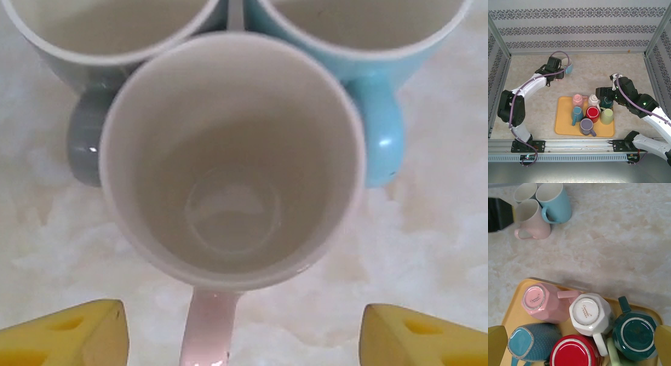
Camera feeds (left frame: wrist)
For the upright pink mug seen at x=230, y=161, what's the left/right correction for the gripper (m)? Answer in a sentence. With respect to the gripper tips, the lateral displacement of the upright pink mug seen at x=230, y=161 is 0.007 meters to the left.
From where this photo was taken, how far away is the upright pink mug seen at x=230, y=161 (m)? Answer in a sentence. Looking through the camera, the upright pink mug seen at x=230, y=161 is about 0.242 meters away.
